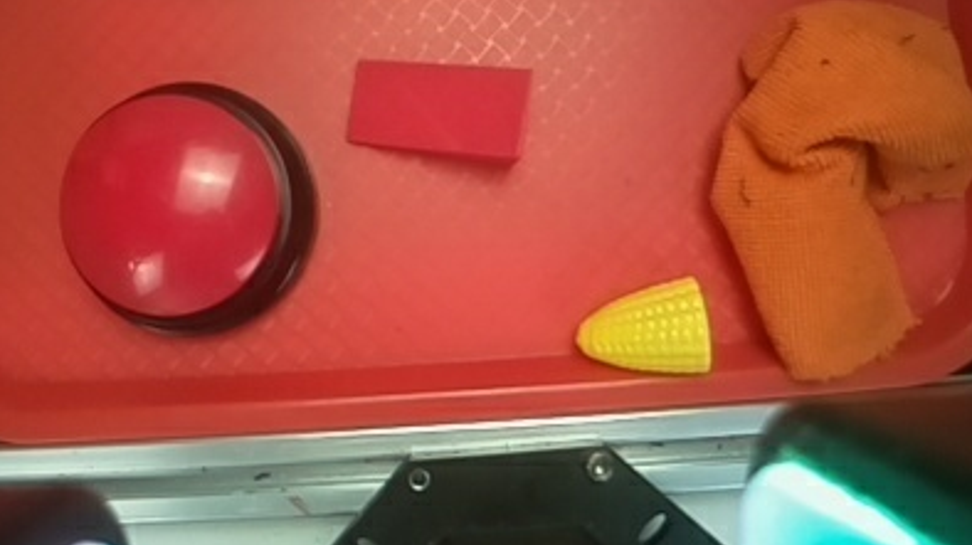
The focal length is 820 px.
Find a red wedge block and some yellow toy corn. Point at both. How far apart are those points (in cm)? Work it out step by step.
Red wedge block: pixel (440, 107), depth ≈ 28.6 cm
Yellow toy corn: pixel (652, 331), depth ≈ 27.7 cm
Offset across the image ≈ 10.6 cm
Depth offset = 28.6 - 27.7 = 0.9 cm
Straight-line distance = √(offset across the image² + depth offset²) = √(10.6² + 0.9²) = 10.6 cm
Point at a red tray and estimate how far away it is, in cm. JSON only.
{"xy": [445, 356], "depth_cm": 28.8}
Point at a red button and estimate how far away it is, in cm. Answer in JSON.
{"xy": [176, 198], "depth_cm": 25.9}
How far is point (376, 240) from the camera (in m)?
0.288
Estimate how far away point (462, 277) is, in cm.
28.8
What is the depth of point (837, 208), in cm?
26.9
